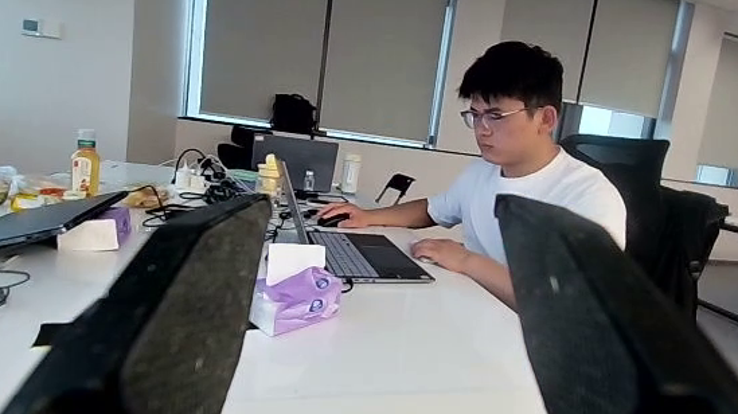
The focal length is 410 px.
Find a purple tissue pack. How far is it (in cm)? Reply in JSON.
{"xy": [305, 299], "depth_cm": 57.1}
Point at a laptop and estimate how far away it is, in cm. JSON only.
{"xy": [359, 258], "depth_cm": 89.3}
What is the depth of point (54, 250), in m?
0.730
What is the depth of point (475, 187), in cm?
109.2
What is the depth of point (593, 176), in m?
0.874
